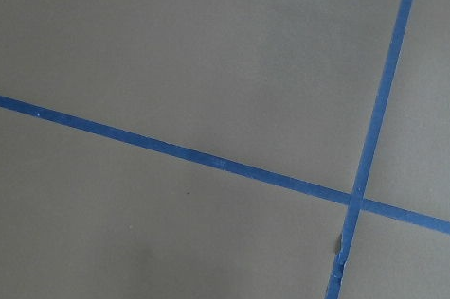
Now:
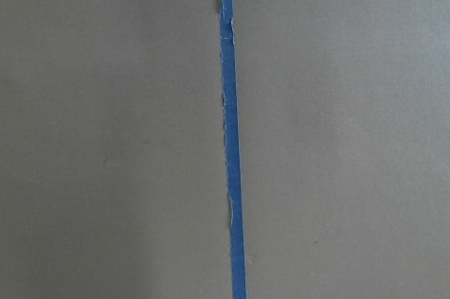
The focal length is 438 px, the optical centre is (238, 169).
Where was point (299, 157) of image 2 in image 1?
out of view
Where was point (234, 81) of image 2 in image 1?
out of view
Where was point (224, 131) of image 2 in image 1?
out of view
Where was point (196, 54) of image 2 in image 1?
[306, 281]
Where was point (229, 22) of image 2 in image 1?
[342, 264]
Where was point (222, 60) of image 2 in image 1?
[326, 293]
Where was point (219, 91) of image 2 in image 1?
out of view
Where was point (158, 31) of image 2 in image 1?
[281, 252]
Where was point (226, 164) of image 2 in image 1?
out of view
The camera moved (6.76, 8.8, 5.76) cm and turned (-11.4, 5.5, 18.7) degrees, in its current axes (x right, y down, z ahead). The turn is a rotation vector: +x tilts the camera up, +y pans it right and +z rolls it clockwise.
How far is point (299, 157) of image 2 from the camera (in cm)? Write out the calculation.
Match in image 1: out of view, so can't triangulate
Depth by eye ≈ 33.1 cm
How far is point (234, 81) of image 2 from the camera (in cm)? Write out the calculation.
Match in image 1: out of view, so can't triangulate
Depth by eye ≈ 32.5 cm
